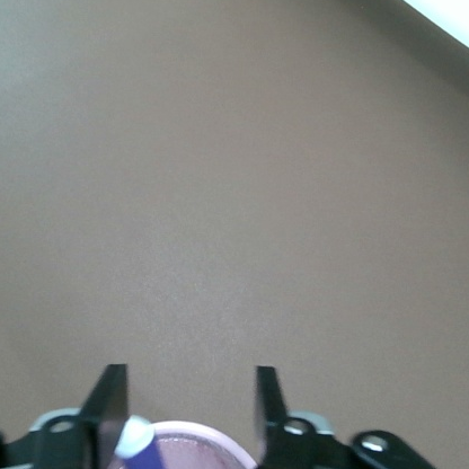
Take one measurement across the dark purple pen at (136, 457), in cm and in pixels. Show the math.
Actual span: about 2.0 cm
Edge pixels: (122, 462), (158, 451)
Span in pixels = sqrt((158 - 122)^2 + (462 - 451)^2) = 38 px
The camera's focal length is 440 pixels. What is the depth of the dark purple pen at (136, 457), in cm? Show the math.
Distance from the camera = focal length * actual span / span in pixels = 440 * 2.0 / 38 = 23.2 cm
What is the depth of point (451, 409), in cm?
28.7
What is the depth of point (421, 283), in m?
0.33
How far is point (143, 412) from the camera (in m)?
0.27
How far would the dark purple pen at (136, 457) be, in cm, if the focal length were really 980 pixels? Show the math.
Distance from the camera = focal length * actual span / span in pixels = 980 * 2.0 / 38 = 51.6 cm
